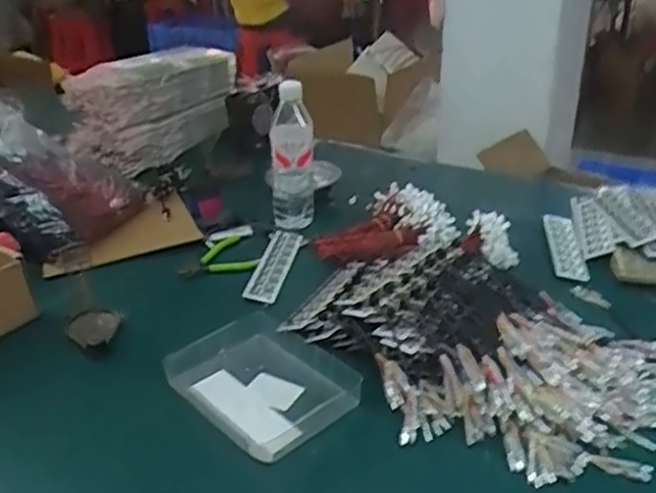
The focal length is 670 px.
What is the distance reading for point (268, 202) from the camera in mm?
1090

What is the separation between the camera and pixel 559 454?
0.619m

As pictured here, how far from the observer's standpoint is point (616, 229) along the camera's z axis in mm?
952

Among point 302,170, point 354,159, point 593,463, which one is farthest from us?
point 354,159

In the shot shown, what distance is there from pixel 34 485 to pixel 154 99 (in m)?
0.674

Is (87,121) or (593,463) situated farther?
(87,121)

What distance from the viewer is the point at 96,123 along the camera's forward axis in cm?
121.7

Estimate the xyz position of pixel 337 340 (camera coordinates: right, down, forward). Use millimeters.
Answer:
(11, 110, 779)

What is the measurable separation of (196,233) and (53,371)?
1.017ft

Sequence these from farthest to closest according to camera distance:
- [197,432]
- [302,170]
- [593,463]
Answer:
1. [302,170]
2. [197,432]
3. [593,463]

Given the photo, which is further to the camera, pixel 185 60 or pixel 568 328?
pixel 185 60

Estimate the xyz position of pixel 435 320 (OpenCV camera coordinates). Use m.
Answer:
(0.116, 0.080, 0.723)

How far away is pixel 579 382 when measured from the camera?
67.5 cm

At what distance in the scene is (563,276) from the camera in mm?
910

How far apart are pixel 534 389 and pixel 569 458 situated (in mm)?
69

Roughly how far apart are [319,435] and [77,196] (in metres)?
0.548

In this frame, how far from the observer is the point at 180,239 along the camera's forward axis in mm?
1022

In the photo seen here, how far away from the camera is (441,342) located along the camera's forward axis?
2.298ft

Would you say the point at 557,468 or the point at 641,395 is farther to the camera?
the point at 641,395

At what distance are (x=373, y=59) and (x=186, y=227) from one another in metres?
1.582

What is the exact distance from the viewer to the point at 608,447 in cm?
63.2

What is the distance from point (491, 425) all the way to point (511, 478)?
0.053 meters

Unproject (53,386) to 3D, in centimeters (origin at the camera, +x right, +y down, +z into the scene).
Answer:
(-33.7, 17.2, 82.1)
